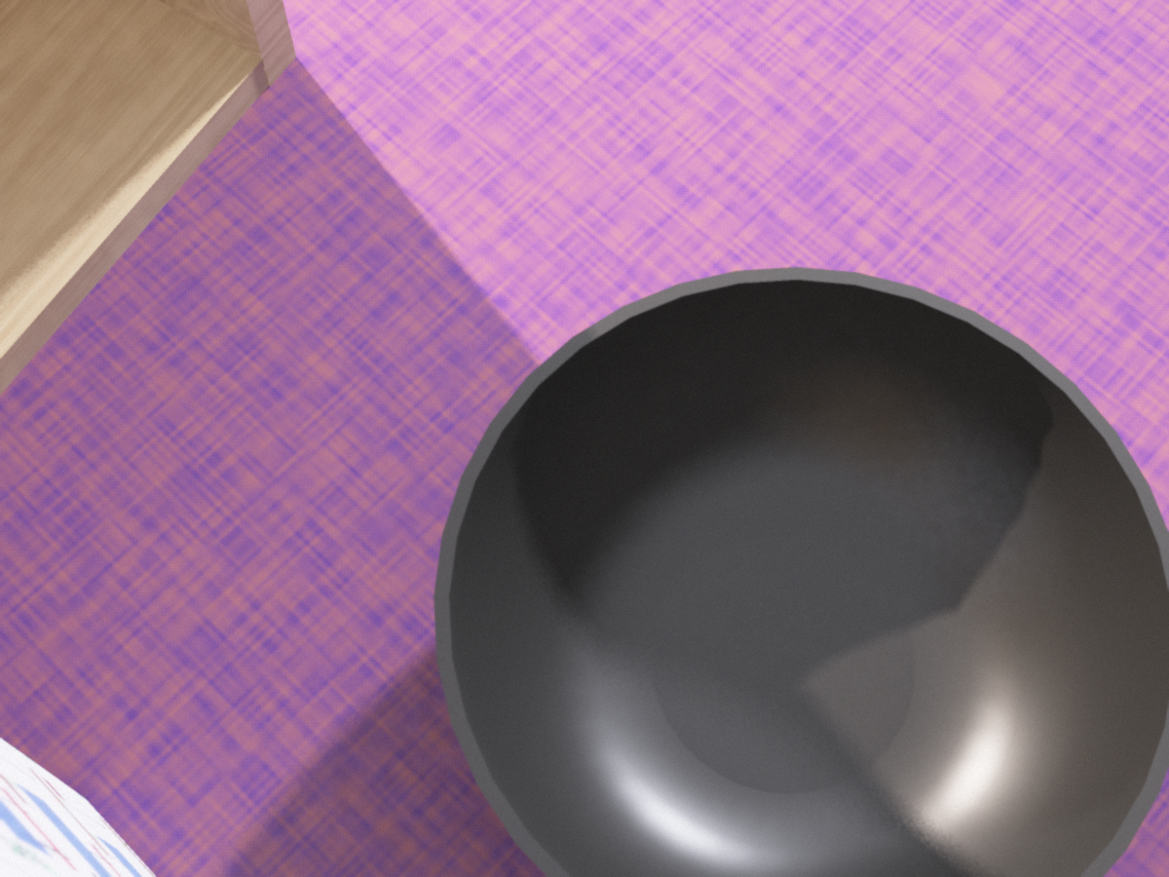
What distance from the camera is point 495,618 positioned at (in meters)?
0.354

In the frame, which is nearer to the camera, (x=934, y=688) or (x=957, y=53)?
(x=934, y=688)

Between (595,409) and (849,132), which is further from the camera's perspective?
(849,132)

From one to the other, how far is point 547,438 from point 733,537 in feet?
0.168

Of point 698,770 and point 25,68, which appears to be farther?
point 25,68

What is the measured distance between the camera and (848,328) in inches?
14.55

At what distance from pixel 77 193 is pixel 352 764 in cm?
15.2

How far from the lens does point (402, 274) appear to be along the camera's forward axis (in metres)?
0.413

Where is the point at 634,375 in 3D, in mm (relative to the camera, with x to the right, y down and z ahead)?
(11, -14, 370)

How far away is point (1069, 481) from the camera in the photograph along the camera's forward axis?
35.9cm

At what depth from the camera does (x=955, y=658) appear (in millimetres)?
373

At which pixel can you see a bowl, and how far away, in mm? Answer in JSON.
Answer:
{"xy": [807, 595], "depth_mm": 379}

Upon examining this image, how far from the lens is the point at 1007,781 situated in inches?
13.92

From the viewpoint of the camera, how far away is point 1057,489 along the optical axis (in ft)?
1.189

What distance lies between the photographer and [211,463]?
394 mm

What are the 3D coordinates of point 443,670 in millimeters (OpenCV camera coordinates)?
(-27, 44, 325)

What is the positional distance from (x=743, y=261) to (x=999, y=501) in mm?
88

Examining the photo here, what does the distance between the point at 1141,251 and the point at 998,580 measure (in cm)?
10.0
